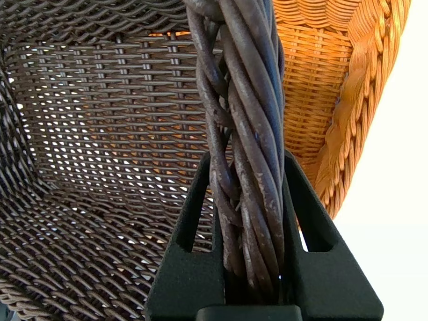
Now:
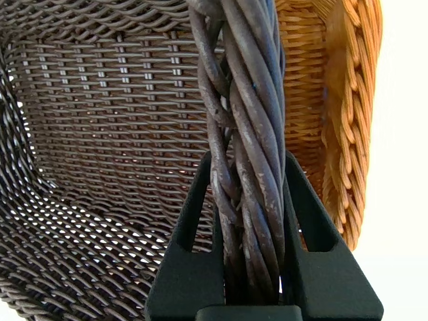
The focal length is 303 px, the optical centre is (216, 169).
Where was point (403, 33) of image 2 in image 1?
[401, 73]
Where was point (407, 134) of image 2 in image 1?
[385, 153]
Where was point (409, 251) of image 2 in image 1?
[363, 250]
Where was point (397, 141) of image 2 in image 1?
[376, 157]
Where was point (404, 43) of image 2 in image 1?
[400, 81]
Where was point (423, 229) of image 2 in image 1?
[378, 234]
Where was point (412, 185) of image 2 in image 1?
[379, 195]
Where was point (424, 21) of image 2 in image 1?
[418, 69]
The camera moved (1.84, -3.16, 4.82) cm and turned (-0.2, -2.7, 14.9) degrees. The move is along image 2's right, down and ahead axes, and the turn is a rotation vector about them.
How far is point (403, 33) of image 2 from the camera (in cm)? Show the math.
In image 1: (401, 73)
Lens distortion: small
Corrected for the turn = (401, 73) rotated by (0.2, 2.7, -14.9) degrees = (389, 22)
Parallax in x = 389 - 403 = -14 px
Pixels from centre = 389 - 216 = 173 px
Depth = (focal length * move right - pixels from centre * move ahead) / parallax = (303 * 1.84 - 173 * 4.82) / (-14) = (557.52 - 833.86) / (-14) = -276.34 / (-14) = 19.7 cm
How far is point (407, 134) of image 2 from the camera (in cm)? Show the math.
In image 1: (385, 153)
Lens distortion: small
Corrected for the turn = (385, 153) rotated by (0.2, 2.7, -14.9) degrees = (394, 105)
Parallax in y = 105 - 134 = -29 px
Pixels from centre = 105 - 169 = -64 px
Depth = (focal length * move down - pixels from centre * move ahead) / parallax = (303 * (-3.16) - (-64) * 4.82) / (-29) = (-957.48 - (-308.48)) / (-29) = -649 / (-29) = 22.4 cm
